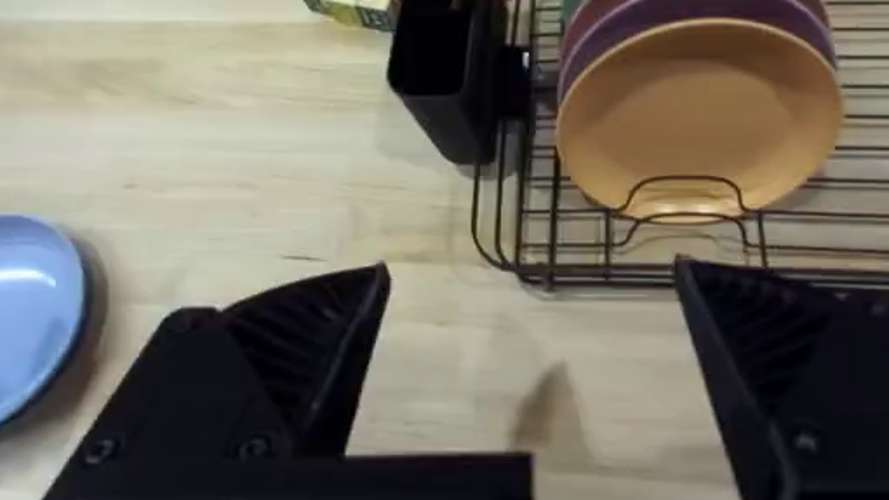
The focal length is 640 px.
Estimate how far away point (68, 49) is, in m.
0.612
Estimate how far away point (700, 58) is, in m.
0.378
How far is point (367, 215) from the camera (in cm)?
50.9
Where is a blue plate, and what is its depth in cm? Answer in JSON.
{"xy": [21, 277], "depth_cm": 51.5}
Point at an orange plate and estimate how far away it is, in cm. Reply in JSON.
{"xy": [710, 100], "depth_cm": 40.2}
